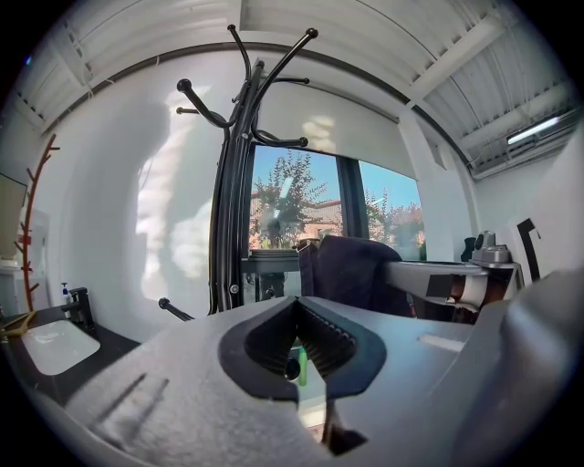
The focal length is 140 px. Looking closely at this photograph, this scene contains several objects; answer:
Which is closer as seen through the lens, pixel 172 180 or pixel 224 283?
pixel 224 283

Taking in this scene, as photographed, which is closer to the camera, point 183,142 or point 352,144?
point 183,142

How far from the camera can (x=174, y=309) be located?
6.80 inches

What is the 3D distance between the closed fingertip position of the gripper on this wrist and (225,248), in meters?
0.119

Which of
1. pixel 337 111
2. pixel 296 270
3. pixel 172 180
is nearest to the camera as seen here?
pixel 172 180

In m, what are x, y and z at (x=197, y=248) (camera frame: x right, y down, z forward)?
(-0.312, 0.057, 0.396)

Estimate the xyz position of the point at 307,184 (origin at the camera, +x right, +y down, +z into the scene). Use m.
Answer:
(0.094, -0.295, 0.846)

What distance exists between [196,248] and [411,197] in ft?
5.185

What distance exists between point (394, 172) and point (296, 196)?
3.020 feet

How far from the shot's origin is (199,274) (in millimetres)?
387

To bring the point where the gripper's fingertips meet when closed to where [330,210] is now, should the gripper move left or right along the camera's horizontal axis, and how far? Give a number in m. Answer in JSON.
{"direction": "right", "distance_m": 0.234}

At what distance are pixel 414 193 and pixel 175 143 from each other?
5.749 ft

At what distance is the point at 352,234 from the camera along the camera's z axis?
82.4cm

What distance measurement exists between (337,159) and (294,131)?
1.221ft

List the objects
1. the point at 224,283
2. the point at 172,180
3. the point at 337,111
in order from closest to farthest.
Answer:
the point at 224,283
the point at 172,180
the point at 337,111

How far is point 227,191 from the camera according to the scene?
183 mm

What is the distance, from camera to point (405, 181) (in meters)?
1.009

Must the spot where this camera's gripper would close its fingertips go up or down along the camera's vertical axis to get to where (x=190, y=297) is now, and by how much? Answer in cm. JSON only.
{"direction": "down", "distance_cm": 16.8}

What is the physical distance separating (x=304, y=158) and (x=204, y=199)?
2.283 ft

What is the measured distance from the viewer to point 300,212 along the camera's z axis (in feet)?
2.657

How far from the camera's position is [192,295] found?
0.371 metres

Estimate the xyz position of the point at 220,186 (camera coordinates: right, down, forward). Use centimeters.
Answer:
(-11.2, -6.9, 19.2)

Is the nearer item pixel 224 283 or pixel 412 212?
pixel 224 283

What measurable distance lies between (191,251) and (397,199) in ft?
4.456

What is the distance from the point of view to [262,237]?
0.736 m

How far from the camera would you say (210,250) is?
0.601ft

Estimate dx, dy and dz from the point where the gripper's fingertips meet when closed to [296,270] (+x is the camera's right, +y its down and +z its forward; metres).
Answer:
(0.008, 0.164, 0.630)
